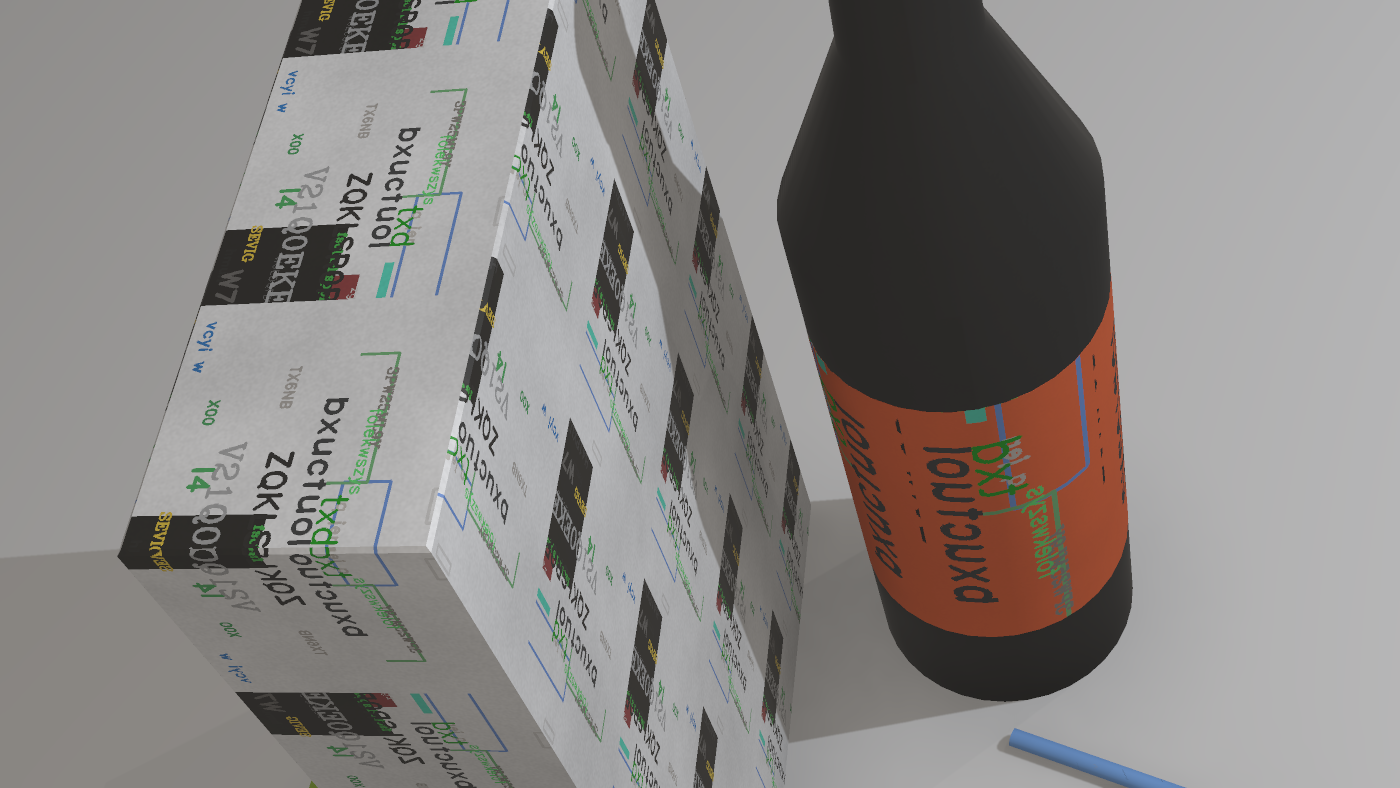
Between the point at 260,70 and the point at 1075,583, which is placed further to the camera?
the point at 260,70

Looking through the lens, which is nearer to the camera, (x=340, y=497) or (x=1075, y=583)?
(x=340, y=497)

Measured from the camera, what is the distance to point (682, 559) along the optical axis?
46.5cm

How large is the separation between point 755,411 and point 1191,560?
0.481 feet

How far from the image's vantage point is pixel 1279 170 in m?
0.671

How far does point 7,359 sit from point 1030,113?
47.6 cm

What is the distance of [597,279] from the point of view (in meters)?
0.403

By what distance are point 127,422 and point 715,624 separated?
0.312 m

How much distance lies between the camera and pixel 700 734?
47.7 centimetres

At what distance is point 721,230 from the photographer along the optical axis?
20.32 inches

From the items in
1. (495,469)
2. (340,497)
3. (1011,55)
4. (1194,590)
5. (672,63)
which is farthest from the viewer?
(1194,590)

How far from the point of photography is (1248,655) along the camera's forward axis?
22.37 inches

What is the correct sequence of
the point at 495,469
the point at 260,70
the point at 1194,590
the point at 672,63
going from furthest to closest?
the point at 260,70, the point at 1194,590, the point at 672,63, the point at 495,469

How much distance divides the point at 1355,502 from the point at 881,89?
0.866ft

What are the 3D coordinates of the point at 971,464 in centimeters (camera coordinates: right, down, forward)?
(6.6, 1.7, 47.5)

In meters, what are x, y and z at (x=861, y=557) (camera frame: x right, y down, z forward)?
(0.051, 0.052, 0.616)

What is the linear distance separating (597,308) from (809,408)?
10.20 inches

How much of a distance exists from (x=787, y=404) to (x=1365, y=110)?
22.8 centimetres

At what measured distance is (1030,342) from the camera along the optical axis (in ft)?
1.452

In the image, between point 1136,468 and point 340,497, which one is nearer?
point 340,497

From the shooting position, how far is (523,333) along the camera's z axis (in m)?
0.356

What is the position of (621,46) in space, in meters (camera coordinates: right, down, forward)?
(-0.017, -0.076, 0.427)

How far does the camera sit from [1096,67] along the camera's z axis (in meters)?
0.717
